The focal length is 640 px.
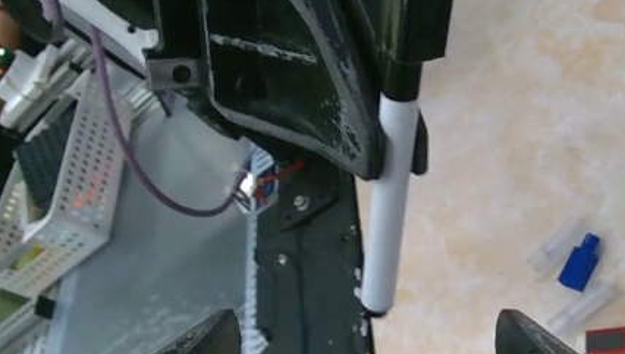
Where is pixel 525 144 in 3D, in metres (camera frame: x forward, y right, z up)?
(0.435, 0.150, 0.023)

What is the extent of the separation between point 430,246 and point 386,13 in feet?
1.087

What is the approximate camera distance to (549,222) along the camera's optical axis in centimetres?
38.7

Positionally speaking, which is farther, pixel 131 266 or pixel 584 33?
pixel 131 266

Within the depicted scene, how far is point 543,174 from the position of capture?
411 mm

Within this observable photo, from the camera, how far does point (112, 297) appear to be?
2.528ft

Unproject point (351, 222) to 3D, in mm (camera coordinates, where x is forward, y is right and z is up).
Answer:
(528, 33, -38)

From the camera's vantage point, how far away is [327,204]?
55.5 cm

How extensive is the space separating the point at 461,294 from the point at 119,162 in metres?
0.656

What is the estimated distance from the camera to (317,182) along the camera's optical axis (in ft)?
1.899

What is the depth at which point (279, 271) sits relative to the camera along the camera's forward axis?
0.557 meters

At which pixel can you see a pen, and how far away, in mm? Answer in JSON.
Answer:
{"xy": [390, 209], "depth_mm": 161}

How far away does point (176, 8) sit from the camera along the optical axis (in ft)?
0.710

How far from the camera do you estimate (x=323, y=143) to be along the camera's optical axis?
17.4 centimetres

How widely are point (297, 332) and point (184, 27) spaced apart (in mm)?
330

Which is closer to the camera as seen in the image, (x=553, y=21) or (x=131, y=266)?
(x=553, y=21)

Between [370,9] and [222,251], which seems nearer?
[370,9]

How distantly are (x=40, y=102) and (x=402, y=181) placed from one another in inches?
57.67
